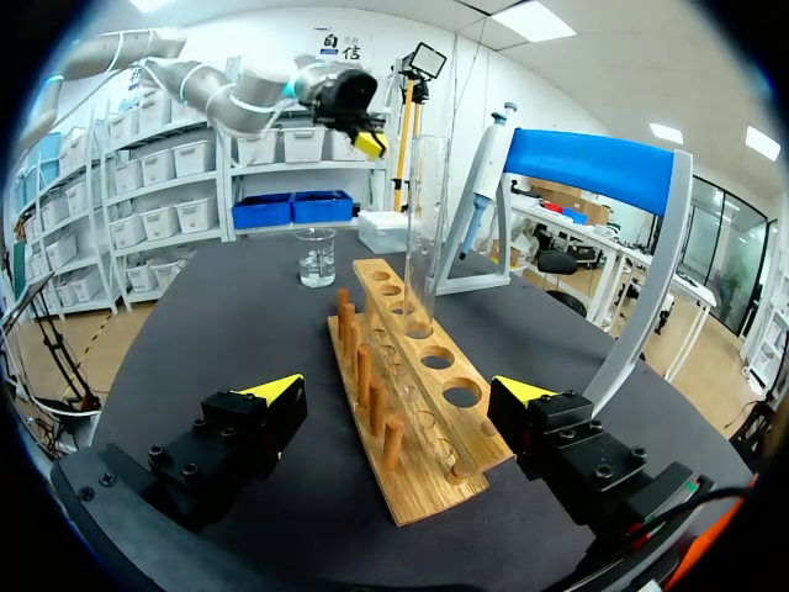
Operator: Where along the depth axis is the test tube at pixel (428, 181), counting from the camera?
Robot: around 0.131m
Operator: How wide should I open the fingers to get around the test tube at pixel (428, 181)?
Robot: around 0.019m
